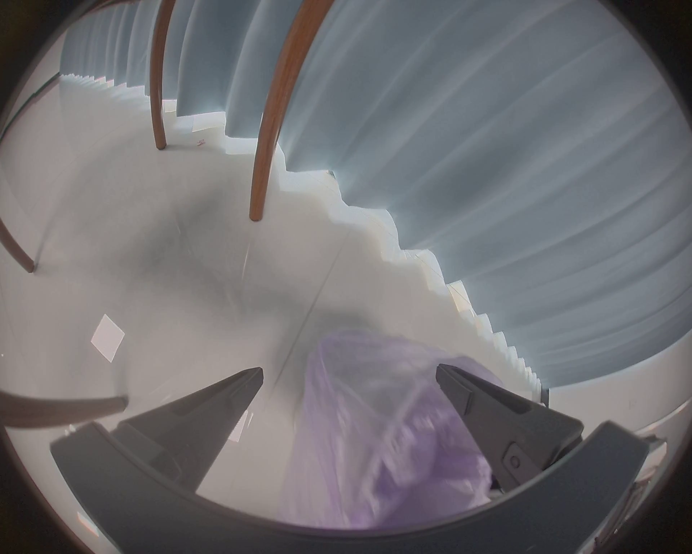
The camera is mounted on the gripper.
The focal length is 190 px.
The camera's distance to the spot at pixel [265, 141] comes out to 206 mm.
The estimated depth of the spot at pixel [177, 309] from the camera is 235 mm.
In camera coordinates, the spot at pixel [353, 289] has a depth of 416 mm.
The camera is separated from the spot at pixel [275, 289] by 332 mm.
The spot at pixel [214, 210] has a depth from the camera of 320 mm.
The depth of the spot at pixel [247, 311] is 294 mm.
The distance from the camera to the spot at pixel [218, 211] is 323 mm.
